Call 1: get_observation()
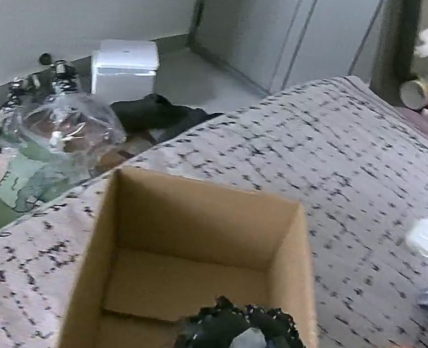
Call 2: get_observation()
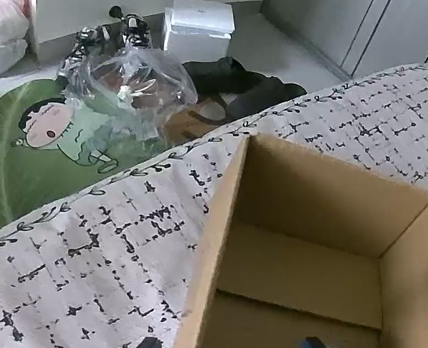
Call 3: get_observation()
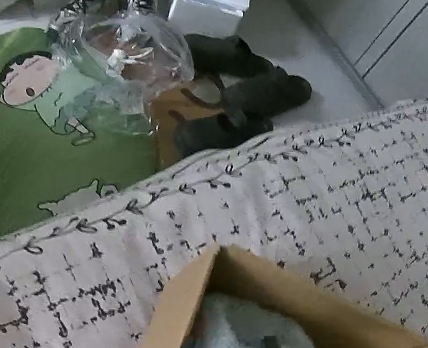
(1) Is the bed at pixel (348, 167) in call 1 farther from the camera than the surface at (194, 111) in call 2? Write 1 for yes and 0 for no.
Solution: 0
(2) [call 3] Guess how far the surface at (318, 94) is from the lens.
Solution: 119.7 centimetres.
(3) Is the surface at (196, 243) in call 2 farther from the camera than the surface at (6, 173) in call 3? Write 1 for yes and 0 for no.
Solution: 0
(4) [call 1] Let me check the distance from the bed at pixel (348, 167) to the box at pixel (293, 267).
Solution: 25.6 centimetres.
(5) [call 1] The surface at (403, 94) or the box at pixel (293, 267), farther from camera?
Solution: The surface at (403, 94).
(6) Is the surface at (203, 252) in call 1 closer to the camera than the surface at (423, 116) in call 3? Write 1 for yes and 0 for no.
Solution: 1
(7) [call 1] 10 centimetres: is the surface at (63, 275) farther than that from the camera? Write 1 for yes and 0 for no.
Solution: 1
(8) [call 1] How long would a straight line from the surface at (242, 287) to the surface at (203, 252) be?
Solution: 4.6 centimetres.
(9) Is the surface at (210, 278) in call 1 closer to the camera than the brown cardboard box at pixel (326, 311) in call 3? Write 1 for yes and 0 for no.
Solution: 0
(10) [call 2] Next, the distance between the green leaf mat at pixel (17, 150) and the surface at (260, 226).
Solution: 79.2 centimetres.
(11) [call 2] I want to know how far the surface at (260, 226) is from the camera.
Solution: 33.2 centimetres.
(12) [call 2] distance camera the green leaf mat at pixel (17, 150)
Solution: 92.4 centimetres.
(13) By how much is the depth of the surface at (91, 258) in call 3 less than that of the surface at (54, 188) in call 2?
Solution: 60.4 centimetres.
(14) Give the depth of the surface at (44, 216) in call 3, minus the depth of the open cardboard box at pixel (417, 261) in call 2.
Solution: 46.4 centimetres.
